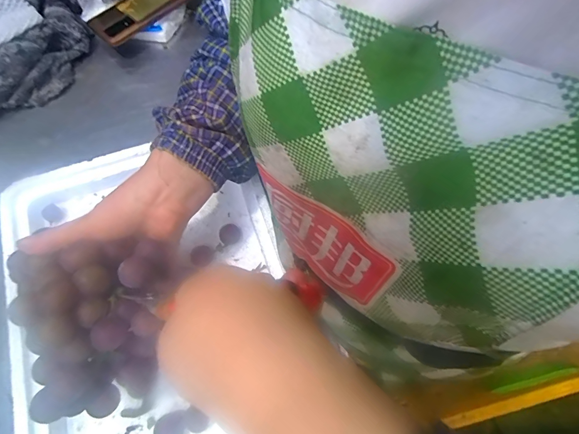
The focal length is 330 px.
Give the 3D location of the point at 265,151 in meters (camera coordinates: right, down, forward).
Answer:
(-0.015, -0.042, 0.211)

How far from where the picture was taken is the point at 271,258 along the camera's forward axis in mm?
367

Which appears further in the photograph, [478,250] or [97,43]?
[97,43]

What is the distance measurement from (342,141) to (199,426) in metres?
0.31

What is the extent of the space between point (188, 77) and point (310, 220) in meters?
0.18

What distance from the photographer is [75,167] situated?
403 millimetres

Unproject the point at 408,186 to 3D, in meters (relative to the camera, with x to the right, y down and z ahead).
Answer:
(0.060, -0.015, 0.166)

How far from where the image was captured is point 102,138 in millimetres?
480

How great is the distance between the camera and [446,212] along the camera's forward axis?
151 millimetres

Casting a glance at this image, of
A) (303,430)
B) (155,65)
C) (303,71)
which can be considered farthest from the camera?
(155,65)

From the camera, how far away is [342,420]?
3.48 inches

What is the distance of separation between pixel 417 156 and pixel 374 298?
0.11 metres

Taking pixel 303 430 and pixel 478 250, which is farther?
pixel 478 250

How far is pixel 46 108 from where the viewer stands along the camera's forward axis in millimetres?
481

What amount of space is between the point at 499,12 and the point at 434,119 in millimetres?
40

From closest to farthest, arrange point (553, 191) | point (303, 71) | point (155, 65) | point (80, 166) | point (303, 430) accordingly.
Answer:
point (303, 430) < point (553, 191) < point (303, 71) < point (80, 166) < point (155, 65)

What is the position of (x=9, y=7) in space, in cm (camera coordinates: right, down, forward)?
(-38.8, -29.1, 45.2)

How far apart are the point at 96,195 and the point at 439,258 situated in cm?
41.5

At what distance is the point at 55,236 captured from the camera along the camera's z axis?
0.26 meters

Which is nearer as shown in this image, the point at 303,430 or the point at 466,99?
the point at 303,430

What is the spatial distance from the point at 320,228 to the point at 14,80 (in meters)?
0.50

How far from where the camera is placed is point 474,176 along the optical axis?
0.460 feet

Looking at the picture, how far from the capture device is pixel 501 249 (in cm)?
13.2
